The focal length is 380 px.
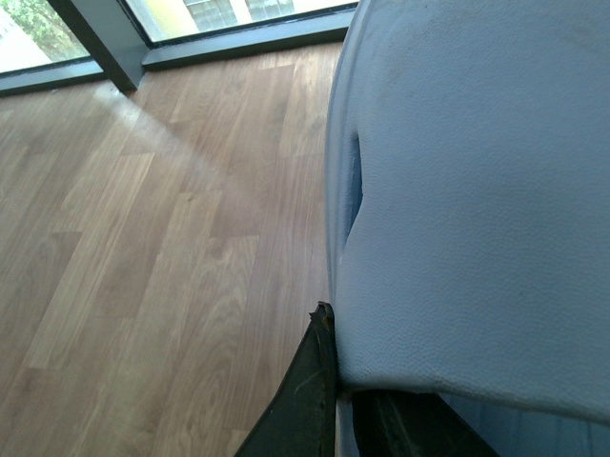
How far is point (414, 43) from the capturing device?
8.3cm

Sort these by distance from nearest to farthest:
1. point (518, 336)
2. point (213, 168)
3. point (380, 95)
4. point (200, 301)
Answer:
1. point (518, 336)
2. point (380, 95)
3. point (200, 301)
4. point (213, 168)

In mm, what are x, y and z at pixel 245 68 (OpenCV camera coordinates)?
(-153, -426, 976)

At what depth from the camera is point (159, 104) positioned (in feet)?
3.266

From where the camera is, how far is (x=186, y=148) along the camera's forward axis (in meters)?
0.877

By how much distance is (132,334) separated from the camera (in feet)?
2.164

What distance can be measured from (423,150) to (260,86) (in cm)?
92.4

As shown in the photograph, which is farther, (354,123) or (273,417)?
(354,123)

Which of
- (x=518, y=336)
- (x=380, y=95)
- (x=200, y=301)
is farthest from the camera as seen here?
(x=200, y=301)

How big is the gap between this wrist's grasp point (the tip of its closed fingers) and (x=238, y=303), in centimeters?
54.6

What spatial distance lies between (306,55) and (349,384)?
981mm

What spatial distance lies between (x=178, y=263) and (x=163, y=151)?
1.051ft

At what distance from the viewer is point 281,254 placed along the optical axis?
0.652 m

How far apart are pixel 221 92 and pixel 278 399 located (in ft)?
3.229

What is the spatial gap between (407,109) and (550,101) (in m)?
0.025

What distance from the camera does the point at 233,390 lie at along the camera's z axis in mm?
550

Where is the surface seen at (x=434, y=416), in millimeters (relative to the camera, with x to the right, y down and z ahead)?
(21, 29, 60)

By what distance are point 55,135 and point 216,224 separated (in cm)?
66.5

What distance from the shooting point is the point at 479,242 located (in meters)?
0.064

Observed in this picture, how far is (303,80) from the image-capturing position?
0.888 metres

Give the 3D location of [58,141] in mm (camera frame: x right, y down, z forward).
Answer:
(-675, -252, 1034)

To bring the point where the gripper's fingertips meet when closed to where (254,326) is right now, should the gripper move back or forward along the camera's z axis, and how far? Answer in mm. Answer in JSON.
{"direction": "forward", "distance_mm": 494}

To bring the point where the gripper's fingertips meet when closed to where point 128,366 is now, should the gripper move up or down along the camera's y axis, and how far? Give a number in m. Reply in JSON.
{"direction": "down", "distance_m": 0.200}

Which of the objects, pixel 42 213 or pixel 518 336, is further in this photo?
pixel 42 213

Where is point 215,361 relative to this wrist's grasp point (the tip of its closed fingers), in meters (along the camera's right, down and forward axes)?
(-0.146, 0.176, 0.483)

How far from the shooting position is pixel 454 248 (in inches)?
2.58
